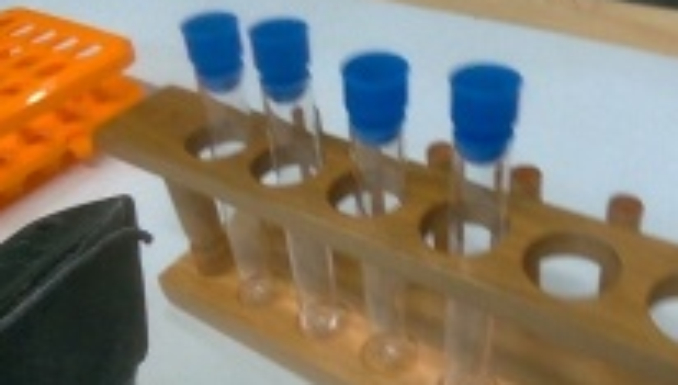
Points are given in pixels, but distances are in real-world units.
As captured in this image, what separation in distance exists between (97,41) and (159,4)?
6.48 inches

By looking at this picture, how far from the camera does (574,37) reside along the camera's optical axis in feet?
1.372

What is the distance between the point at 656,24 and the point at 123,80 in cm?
33.6

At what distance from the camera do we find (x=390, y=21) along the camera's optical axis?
1.560ft

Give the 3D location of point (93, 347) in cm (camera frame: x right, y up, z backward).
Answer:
(-2.6, -1.6, -7.9)

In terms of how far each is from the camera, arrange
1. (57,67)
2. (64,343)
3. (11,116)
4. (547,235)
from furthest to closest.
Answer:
(57,67), (11,116), (547,235), (64,343)

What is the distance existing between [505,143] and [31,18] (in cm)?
36.9

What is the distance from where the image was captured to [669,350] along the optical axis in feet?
0.461

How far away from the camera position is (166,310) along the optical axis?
0.299m

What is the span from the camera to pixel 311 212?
195 millimetres

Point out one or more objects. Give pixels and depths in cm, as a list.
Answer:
- wooden rack (633, 320): 14.8 cm

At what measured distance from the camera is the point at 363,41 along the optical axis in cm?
45.9

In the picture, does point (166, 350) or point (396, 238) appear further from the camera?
point (166, 350)

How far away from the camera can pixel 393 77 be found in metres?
0.167

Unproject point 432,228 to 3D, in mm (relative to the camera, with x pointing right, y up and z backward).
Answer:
(26, -10, -191)

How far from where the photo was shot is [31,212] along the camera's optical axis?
0.369 m

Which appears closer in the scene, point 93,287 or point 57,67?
point 93,287

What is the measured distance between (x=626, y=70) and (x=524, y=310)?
0.269m
